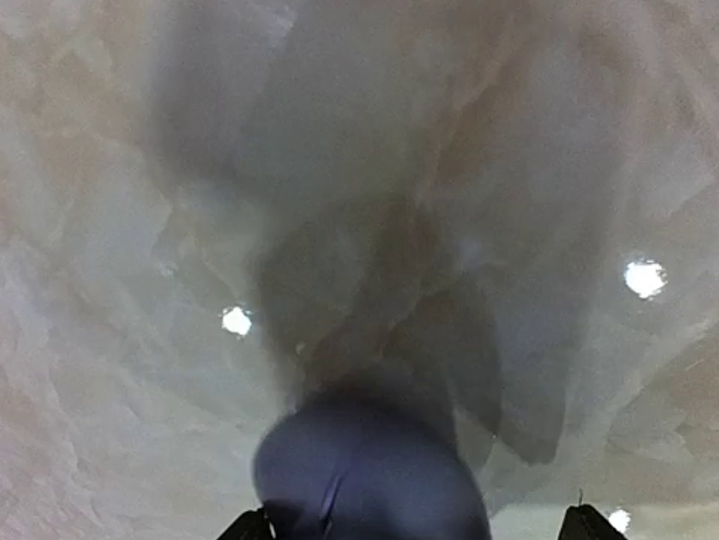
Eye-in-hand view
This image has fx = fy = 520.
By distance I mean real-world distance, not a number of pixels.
how far between the spot at pixel (683, 245) and the spot at pixel (483, 296)
Tell me briefly. About 0.03 m apart.
Which one is more distant from the lens: the spot at pixel (368, 165) or the spot at pixel (76, 417)? Tell me briefly. I'd go with the spot at pixel (76, 417).
In terms of distance to the camera, which is greater: the spot at pixel (425, 438) or the spot at pixel (143, 76)? Tell me briefly. That's the spot at pixel (425, 438).
Camera-to-spot at pixel (327, 516) range? Tell me briefly. The camera is 0.09 m from the spot at pixel (327, 516).
In this photo, does the spot at pixel (683, 245) lie less than 0.03 m from the point the shot was taken from? Write 1 for yes and 0 for no. 0
Estimate the camera's range to the spot at pixel (483, 296). Tell me briefly. 0.08 m, roughly.
